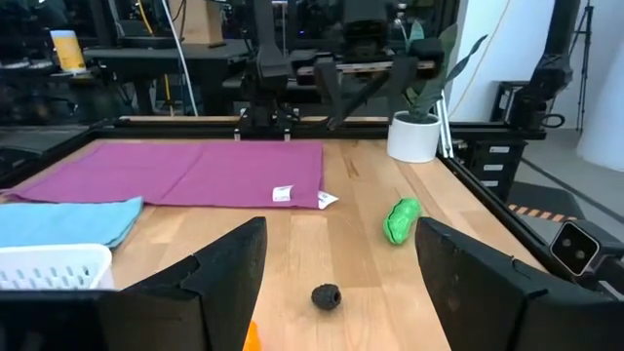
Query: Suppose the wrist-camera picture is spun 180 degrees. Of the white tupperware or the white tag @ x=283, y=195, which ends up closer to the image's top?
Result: The white tupperware
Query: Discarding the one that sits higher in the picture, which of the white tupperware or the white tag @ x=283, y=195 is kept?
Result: The white tupperware
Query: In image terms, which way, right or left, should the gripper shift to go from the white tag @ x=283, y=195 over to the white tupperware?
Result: Left
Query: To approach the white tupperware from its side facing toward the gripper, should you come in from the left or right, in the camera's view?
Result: Right
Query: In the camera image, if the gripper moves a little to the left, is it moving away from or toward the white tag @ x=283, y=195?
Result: Toward
